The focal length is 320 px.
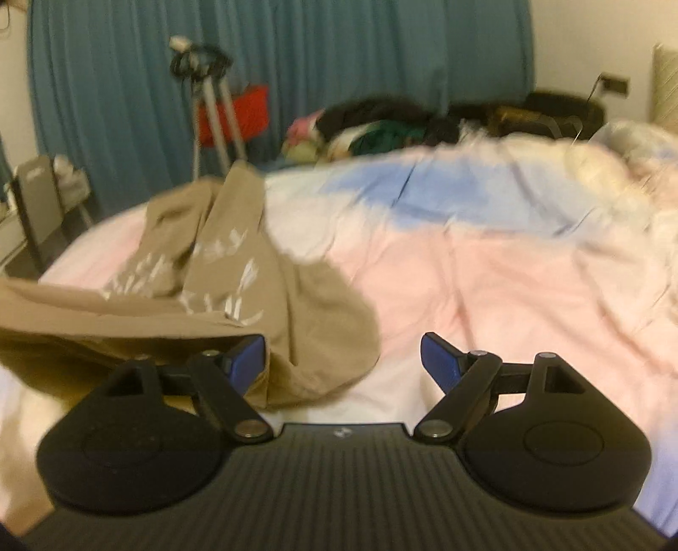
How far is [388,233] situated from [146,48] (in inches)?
72.10

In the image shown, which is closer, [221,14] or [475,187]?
[475,187]

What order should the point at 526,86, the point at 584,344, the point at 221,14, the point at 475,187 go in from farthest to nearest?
the point at 526,86 → the point at 221,14 → the point at 475,187 → the point at 584,344

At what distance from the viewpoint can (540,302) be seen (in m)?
0.266

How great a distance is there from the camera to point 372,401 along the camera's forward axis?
0.701ft

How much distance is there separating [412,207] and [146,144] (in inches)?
66.97

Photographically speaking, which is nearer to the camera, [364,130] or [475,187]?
[475,187]

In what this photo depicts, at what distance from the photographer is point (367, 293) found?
0.307m

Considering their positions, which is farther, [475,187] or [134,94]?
[134,94]

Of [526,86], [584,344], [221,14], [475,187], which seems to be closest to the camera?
[584,344]

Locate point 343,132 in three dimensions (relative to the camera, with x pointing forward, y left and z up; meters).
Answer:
(1.192, 0.006, 0.553)

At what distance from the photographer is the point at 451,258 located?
332 millimetres

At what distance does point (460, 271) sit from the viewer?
1.027 ft

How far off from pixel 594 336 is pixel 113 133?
2144 millimetres

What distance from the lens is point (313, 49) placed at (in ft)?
4.284

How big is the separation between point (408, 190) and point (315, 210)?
146 mm

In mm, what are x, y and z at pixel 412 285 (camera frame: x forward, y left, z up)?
(307, -67, -15)

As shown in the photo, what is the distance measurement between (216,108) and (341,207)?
2.775 ft

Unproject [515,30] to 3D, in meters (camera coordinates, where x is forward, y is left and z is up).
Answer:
(1.253, -1.005, 1.409)

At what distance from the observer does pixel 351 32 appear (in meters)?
1.271

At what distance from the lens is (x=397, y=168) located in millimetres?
535

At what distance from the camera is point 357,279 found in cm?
32.5

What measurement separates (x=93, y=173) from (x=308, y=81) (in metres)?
1.429
